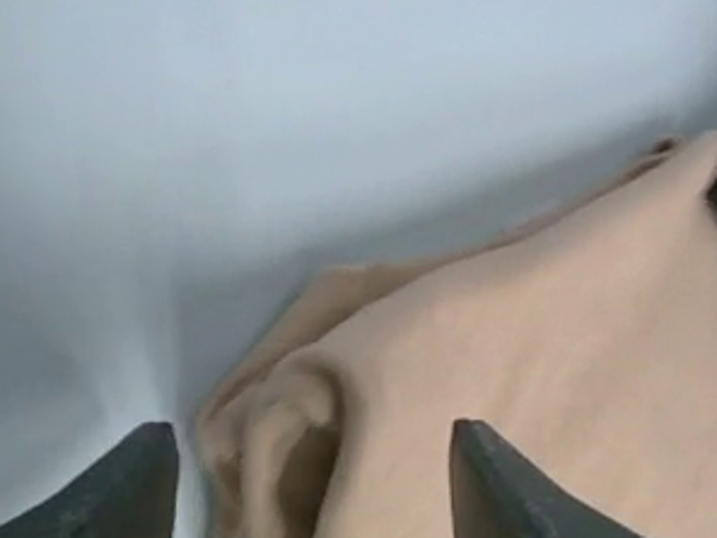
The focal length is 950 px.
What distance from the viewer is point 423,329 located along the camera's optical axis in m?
0.190

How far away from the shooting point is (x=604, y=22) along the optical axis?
273 mm

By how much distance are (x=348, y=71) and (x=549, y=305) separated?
0.084 meters

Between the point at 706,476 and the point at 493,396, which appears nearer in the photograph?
the point at 493,396

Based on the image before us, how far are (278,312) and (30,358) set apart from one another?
0.175 feet

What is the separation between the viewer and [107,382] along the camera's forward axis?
146mm

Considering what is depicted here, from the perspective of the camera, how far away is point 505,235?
239 mm

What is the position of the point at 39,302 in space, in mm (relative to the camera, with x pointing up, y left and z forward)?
(-5, 47, 136)

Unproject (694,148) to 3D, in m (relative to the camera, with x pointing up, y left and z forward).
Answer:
(0.038, -0.108, 0.311)

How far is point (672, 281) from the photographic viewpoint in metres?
0.302

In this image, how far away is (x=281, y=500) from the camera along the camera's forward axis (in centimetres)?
16.9

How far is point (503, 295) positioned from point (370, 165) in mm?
46

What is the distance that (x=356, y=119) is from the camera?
0.188 m

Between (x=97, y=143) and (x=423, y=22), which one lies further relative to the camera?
(x=423, y=22)

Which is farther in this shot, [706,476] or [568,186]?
[706,476]

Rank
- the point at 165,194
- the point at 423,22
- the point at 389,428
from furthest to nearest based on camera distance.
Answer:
1. the point at 423,22
2. the point at 389,428
3. the point at 165,194

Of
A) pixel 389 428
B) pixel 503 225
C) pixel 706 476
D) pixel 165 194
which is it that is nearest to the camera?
pixel 165 194

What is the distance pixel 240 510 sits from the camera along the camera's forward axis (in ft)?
0.553

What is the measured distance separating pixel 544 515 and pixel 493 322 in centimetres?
11.1

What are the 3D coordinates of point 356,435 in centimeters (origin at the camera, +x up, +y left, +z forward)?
(-3.0, 0.1, 17.1)

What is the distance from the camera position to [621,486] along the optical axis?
283mm

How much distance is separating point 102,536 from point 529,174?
17.5 cm
